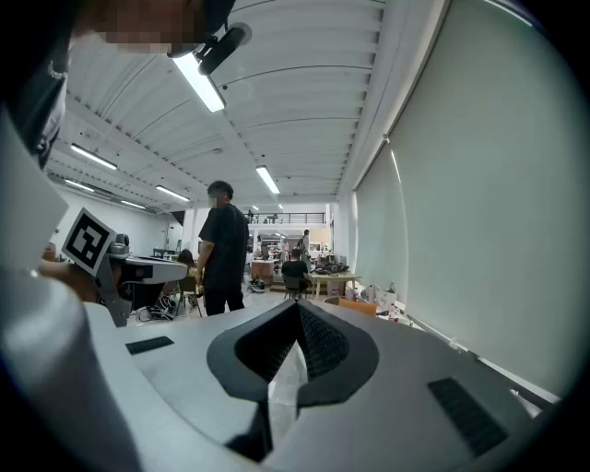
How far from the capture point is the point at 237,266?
3.793 feet

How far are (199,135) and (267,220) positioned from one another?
3886mm

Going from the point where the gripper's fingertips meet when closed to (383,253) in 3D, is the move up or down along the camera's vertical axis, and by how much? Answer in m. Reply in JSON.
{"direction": "down", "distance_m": 0.273}

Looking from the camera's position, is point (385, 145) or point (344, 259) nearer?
point (385, 145)

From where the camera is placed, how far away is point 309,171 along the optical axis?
2.934 m

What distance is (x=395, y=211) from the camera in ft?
4.718

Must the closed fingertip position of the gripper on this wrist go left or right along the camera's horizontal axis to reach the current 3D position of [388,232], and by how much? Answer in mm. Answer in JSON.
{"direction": "right", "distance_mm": 1223}

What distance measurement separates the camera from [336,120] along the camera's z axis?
1561mm

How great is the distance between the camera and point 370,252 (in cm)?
222.9

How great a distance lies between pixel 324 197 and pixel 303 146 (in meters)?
2.189

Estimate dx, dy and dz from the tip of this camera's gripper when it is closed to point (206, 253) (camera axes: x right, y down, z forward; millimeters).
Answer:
(-718, 135, 907)

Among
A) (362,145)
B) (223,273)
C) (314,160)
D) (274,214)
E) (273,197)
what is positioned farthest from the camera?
(274,214)

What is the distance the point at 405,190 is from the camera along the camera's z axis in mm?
1226

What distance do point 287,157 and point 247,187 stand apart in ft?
6.033

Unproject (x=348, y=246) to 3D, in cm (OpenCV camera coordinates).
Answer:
(118.3, 34.9, 296.1)

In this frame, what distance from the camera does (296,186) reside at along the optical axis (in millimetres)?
3727

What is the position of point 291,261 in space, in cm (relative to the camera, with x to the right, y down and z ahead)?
(-6.7, 57.0, 256.4)

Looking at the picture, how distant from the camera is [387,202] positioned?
1619mm

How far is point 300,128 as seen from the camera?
5.761ft

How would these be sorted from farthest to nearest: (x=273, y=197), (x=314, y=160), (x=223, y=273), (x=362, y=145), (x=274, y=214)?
(x=274, y=214) > (x=273, y=197) > (x=314, y=160) > (x=362, y=145) > (x=223, y=273)

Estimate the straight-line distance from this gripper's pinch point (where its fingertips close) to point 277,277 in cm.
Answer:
447.8

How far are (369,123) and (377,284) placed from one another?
7.393 ft

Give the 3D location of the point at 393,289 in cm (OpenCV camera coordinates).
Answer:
(121.7, 73.7, 145.5)

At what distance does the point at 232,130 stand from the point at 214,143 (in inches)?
20.47

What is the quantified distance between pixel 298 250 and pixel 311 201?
2.089 m

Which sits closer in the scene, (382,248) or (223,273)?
(223,273)

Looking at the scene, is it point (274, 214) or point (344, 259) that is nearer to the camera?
point (344, 259)
